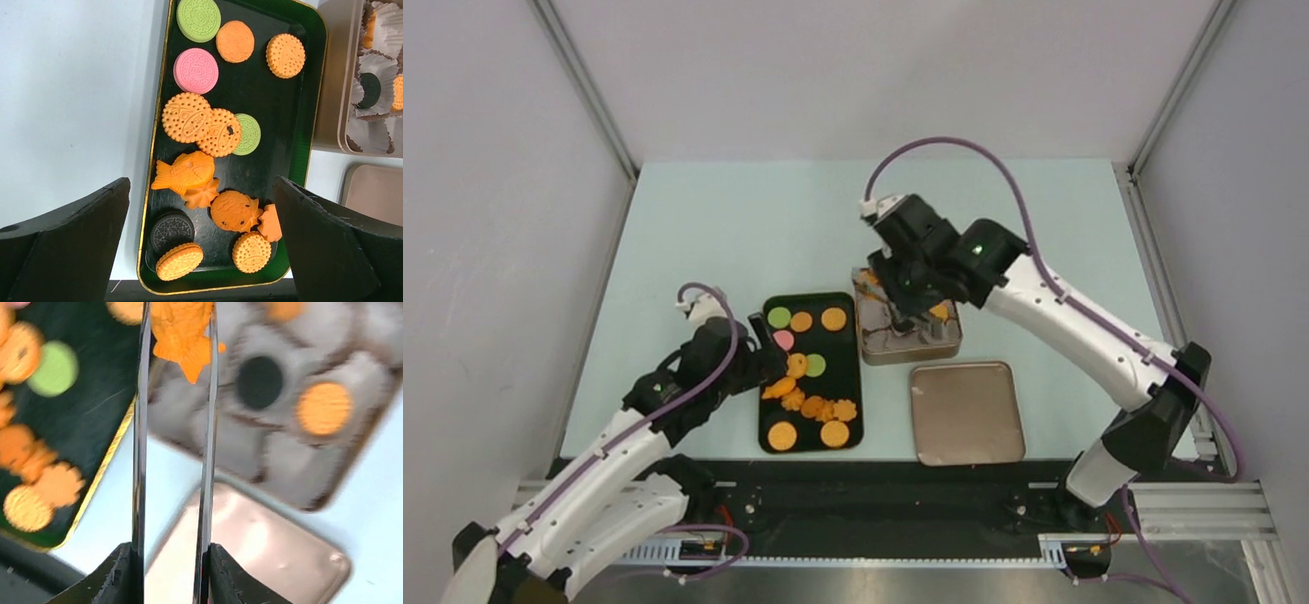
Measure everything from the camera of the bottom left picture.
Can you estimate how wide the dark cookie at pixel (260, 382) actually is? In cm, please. 4.1 cm.
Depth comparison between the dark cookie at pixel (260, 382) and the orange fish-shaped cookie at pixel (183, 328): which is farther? The dark cookie.
